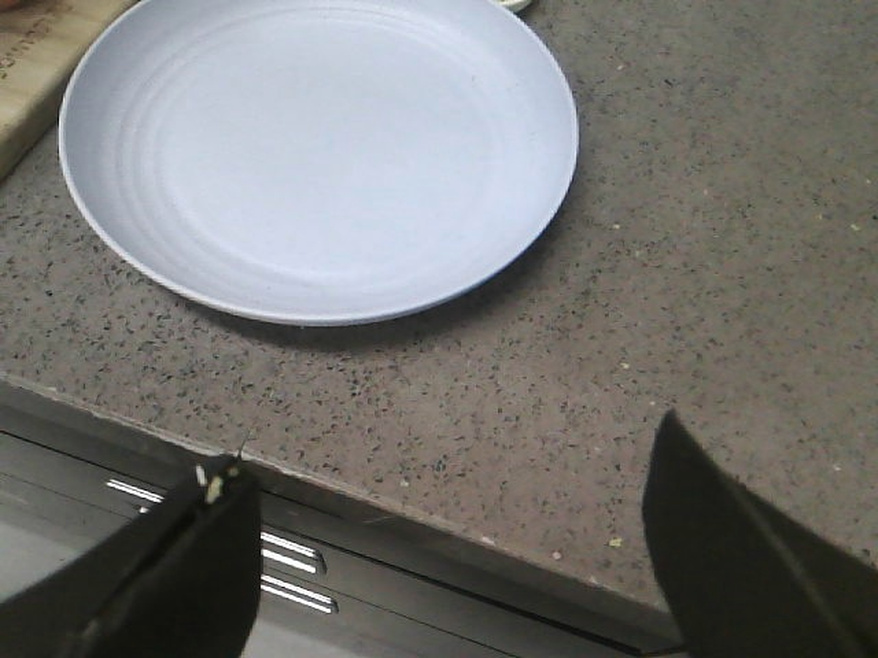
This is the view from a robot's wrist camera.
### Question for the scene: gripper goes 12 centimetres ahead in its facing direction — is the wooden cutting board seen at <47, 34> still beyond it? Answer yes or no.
Yes.

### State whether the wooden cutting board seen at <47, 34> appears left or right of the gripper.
left

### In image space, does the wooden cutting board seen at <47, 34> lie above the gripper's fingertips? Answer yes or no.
Yes.

